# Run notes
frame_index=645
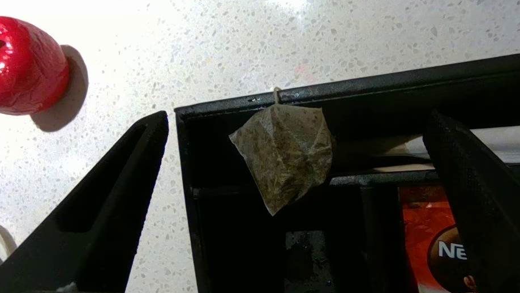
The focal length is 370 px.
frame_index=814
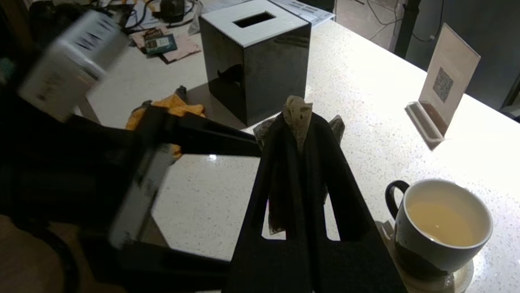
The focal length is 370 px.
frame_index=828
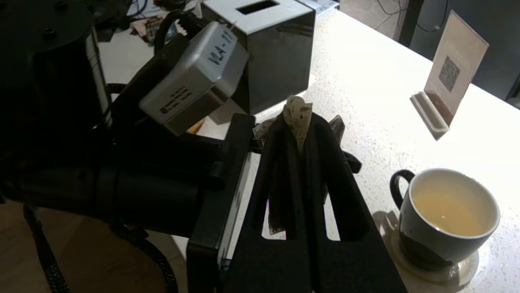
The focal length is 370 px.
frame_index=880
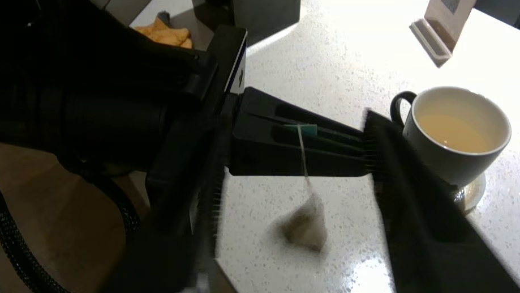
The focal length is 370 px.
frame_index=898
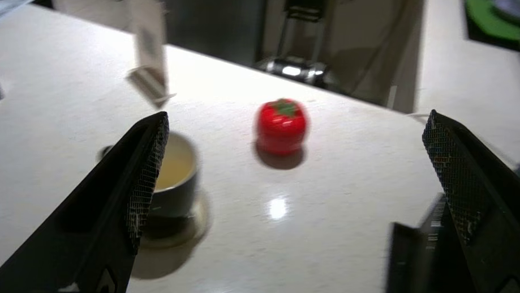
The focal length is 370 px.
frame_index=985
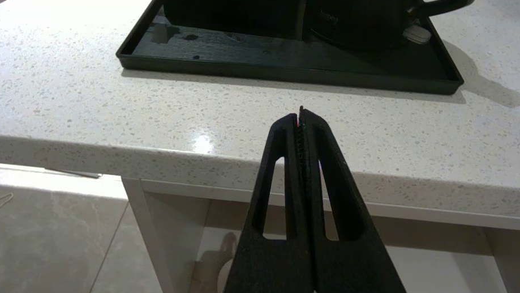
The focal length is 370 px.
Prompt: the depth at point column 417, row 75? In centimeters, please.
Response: About 37.1 centimetres

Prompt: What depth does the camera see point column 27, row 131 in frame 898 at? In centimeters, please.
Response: About 51.5 centimetres

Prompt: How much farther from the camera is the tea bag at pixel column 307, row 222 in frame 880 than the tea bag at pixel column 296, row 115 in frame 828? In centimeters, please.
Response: 26.6 centimetres

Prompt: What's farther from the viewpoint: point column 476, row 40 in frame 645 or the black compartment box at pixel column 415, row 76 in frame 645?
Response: Point column 476, row 40 in frame 645

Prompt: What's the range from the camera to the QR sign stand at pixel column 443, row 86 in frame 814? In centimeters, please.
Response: About 58.3 centimetres

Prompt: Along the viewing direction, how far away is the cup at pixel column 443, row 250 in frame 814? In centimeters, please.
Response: About 35.5 centimetres

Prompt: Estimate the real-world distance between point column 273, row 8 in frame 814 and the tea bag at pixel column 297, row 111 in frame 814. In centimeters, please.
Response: About 57.7 centimetres

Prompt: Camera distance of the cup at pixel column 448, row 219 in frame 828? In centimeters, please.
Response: About 40.5 centimetres

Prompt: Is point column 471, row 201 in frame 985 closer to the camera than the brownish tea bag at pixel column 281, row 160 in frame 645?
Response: No

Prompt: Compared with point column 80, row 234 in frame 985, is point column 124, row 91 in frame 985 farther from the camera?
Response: No

